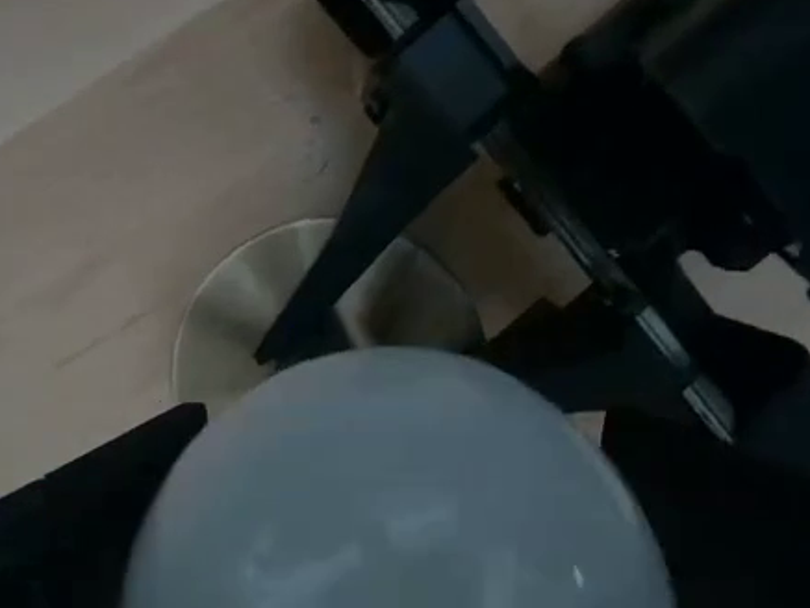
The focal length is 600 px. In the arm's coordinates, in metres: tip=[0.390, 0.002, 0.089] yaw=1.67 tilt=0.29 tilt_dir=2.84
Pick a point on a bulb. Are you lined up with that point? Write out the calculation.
Bulb: at (397, 514)
Spot straight below the gripper: (400, 425)
Gap right in the picture ≈ -0.009 m
Gap up in the picture ≈ 0.002 m
Picture right, in the arm's axes = (cos(yaw), sin(yaw)) = (cos(1.67), sin(1.67)) = (-0.099, 0.995)
Picture up, in the arm's axes = (-sin(yaw), cos(yaw)) = (-0.995, -0.099)
Move = gap right · picture right + gap up · picture up = -0.009 · (-0.099, 0.995) + 0.002 · (-0.995, -0.099) = (-0.001, -0.009) m
Goal = tip + move = (0.390, 0.002) + (-0.001, -0.009) = (0.389, -0.007) m
Length of the move = √((-0.001)² + (-0.009)²) = 0.009 m
Lined up (within 0.02 m)? 0.009 < 0.02, so yes
